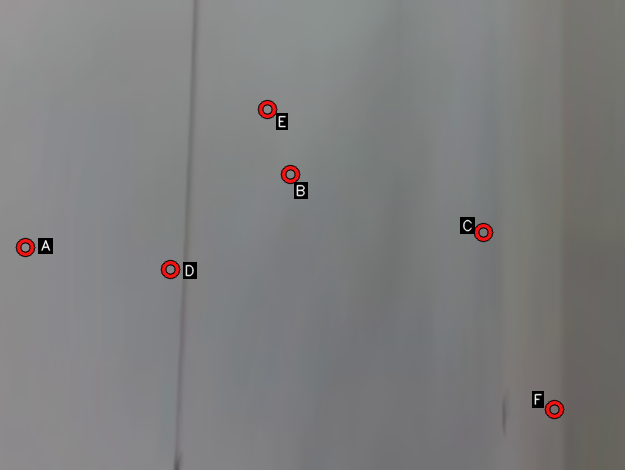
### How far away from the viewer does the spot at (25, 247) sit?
516 millimetres

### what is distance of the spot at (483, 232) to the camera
1192 millimetres

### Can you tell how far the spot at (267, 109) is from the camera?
735 millimetres

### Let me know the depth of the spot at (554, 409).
1488 millimetres

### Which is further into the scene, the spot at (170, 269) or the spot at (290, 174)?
the spot at (290, 174)

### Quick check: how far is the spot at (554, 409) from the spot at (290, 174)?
873 millimetres

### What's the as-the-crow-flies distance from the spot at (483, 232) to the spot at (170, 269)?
638 millimetres

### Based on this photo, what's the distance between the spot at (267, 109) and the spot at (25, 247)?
267 millimetres

